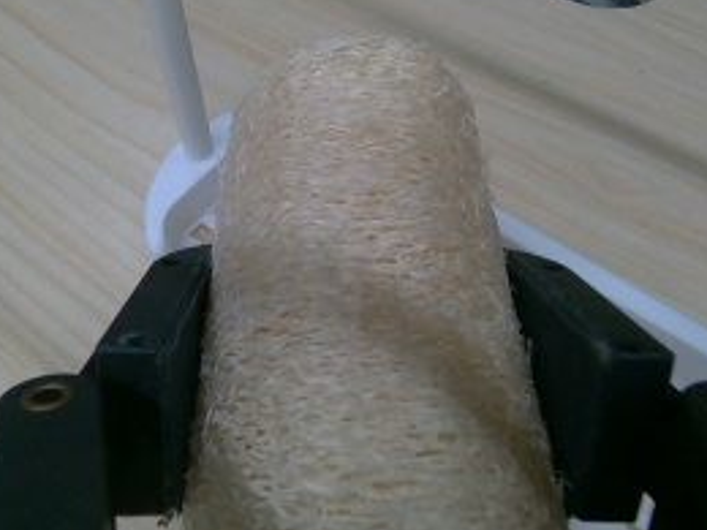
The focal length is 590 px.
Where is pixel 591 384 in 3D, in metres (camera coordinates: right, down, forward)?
(0.028, 0.014, 0.073)

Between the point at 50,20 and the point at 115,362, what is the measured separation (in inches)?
7.21

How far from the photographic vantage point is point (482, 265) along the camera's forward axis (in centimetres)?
8.4

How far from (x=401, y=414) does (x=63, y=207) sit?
133mm

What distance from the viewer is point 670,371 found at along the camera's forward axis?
2.79 inches

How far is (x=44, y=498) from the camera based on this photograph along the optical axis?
50mm

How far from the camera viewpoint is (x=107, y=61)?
7.46 inches

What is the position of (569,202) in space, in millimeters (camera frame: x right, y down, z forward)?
(61, -18, 173)

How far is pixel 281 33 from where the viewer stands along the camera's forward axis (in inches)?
7.86

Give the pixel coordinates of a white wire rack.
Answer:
(169,44)

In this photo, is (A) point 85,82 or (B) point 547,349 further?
(A) point 85,82

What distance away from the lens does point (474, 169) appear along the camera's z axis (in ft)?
0.312

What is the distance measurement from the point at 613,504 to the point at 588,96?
14.9cm

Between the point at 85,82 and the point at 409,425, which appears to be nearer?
the point at 409,425

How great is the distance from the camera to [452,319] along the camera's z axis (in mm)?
75

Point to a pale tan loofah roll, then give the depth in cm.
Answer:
(352, 316), 7.2 cm

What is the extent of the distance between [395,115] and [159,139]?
0.109m

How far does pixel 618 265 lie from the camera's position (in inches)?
6.49

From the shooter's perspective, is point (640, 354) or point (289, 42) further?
point (289, 42)
